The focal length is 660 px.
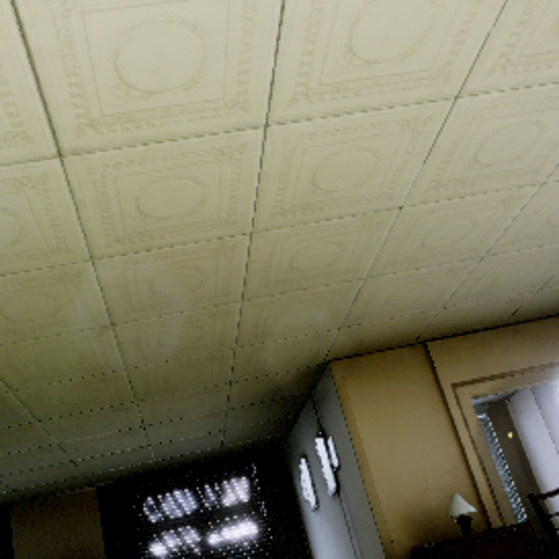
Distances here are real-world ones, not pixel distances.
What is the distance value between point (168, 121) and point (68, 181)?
2.16 feet

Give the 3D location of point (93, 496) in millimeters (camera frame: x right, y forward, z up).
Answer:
(-2873, 9605, -3342)

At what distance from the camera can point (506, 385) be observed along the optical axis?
7.01 metres

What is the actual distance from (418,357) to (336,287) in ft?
7.23

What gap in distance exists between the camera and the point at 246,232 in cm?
414

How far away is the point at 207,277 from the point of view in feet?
14.9

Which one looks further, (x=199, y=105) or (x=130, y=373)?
(x=130, y=373)

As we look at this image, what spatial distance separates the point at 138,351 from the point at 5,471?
12.3 ft

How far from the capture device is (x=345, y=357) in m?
6.96

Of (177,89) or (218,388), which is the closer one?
(177,89)

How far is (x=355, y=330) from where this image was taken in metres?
6.29

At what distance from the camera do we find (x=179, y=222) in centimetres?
383

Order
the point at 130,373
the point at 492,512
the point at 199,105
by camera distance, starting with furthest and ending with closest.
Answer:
the point at 492,512
the point at 130,373
the point at 199,105

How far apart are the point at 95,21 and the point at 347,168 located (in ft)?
5.67

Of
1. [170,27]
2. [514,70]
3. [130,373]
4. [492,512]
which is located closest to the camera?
[170,27]

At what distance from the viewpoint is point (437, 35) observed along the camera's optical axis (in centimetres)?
307

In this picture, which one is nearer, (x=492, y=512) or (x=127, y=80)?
(x=127, y=80)

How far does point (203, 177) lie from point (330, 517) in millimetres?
5797

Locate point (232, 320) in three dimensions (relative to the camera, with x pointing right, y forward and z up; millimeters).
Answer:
(-400, 5323, -350)

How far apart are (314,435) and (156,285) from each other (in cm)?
434

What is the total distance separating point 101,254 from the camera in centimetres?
392

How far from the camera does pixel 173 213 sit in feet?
12.3

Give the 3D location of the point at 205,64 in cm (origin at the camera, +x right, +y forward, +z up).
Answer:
(-32, 283, 89)
